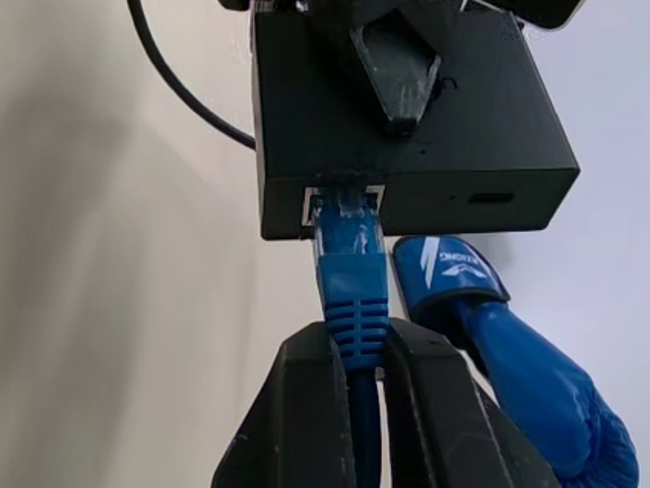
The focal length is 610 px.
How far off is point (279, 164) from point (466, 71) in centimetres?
4.2

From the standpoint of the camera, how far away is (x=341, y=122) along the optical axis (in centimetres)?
10.5

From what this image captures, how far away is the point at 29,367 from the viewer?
0.170 meters

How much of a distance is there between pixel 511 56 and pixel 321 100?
0.041 meters

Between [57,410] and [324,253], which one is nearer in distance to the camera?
[324,253]

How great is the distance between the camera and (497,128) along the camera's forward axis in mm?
111

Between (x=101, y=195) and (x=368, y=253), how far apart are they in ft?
0.542

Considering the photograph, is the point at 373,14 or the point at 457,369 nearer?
the point at 457,369

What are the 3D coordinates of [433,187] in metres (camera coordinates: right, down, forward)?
(0.019, -0.010, 0.108)

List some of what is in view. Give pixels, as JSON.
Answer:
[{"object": "blue Ethernet cable", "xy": [350, 293]}]

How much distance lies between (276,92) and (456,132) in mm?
32

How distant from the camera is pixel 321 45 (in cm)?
11.3

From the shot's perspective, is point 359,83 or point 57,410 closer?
point 359,83

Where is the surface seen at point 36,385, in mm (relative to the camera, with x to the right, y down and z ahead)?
(-83, 41, 169)

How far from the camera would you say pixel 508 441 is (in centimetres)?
7.2

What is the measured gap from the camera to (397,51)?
0.352 ft

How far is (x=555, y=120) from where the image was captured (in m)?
0.115

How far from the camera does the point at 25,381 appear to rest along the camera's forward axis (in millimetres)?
166
